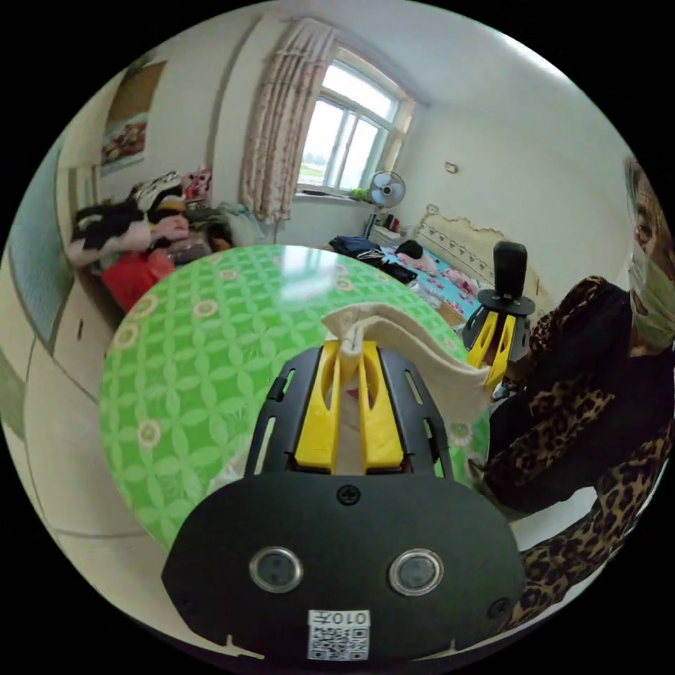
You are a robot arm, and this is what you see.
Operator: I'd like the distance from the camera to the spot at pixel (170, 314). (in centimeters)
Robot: 45.6
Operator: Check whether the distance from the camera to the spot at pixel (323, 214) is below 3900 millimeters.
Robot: yes
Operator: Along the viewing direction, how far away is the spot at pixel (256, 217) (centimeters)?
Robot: 190.0
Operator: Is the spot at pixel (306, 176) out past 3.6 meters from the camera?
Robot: no
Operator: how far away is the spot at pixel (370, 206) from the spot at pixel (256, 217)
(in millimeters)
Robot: 2229
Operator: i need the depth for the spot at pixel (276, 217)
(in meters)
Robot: 2.095
